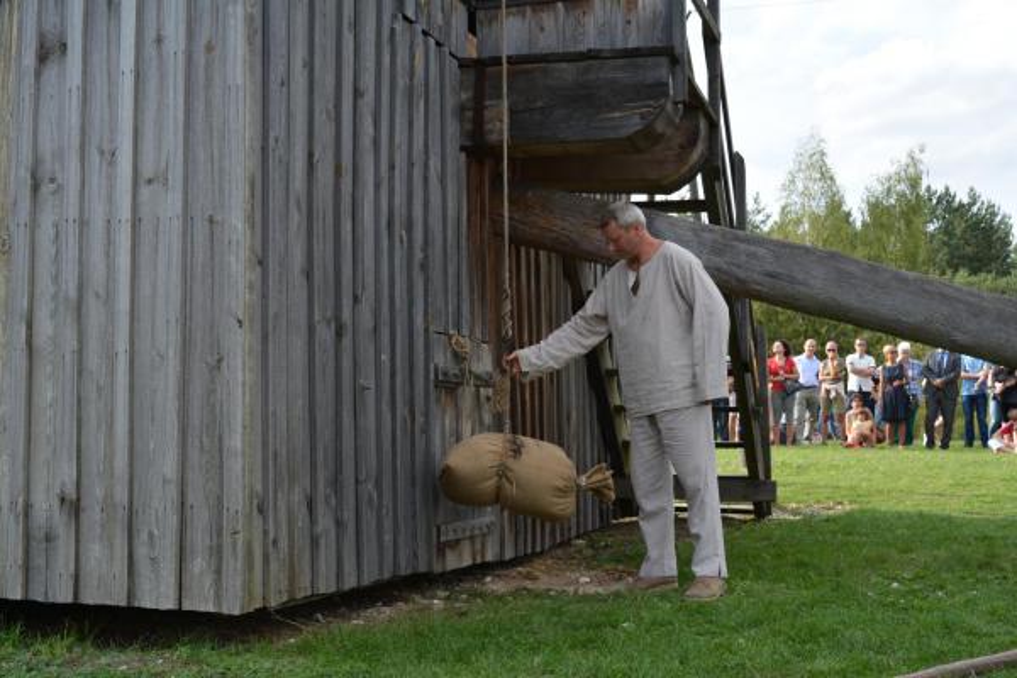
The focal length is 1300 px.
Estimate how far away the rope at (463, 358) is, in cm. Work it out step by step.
Endpoints: (454, 331), (471, 385)
Real size ~ 32.9 cm
Size in the image = sqrt((471 - 454)**2 + (385 - 331)**2) = 57 px
Depth = focal length * real size / size in the image = 1300 * 32.9 / 57 = 750.4 cm
